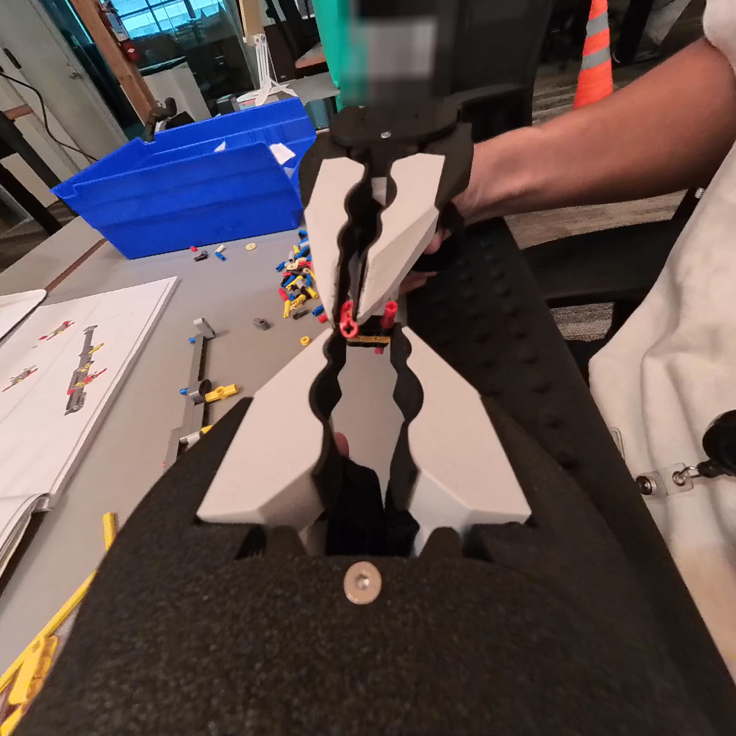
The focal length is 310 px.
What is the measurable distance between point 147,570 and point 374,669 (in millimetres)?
42

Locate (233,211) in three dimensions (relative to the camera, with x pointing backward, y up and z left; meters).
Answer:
(-0.391, 0.198, 0.170)

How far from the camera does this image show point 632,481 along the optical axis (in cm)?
13.9

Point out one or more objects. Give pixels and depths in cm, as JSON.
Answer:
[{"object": "black-yellow assembly", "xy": [368, 338], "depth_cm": 14.1}, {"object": "red pin", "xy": [347, 323], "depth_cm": 12.7}]

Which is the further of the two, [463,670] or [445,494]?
[445,494]

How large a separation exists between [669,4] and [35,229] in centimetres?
597.0

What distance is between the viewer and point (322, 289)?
0.130 m

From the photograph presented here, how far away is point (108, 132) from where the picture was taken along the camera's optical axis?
4.184 metres

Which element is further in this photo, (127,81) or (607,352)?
(127,81)

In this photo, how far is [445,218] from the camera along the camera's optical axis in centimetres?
16.8

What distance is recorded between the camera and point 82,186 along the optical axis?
1.201 ft

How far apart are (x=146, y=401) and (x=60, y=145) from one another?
5486 millimetres

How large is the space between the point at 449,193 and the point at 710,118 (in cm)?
24.9

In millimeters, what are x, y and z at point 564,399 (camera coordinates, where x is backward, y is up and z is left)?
(-168, -17, -107)

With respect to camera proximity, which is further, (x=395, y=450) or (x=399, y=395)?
(x=395, y=450)

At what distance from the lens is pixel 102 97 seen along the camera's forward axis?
415.4 cm

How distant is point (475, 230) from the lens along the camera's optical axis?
0.290 metres

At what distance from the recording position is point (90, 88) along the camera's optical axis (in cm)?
398.1
